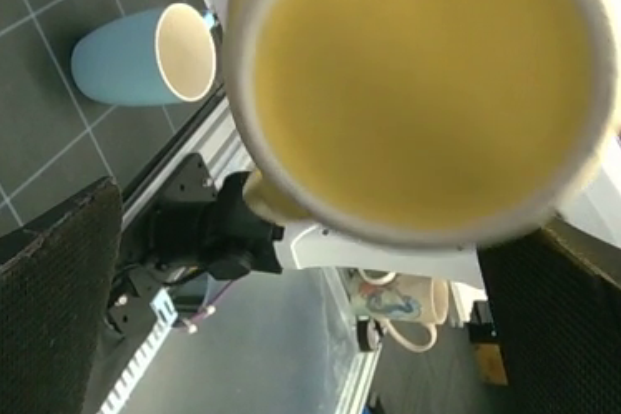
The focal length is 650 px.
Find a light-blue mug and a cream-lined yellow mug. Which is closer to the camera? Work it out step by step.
Light-blue mug: pixel (151, 59), depth ≈ 50.8 cm
Cream-lined yellow mug: pixel (429, 55), depth ≈ 9.4 cm
Comparison: 9.4 < 50.8
Closer to the camera: cream-lined yellow mug
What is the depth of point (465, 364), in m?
4.484
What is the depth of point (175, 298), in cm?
66.1
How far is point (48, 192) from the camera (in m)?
0.530
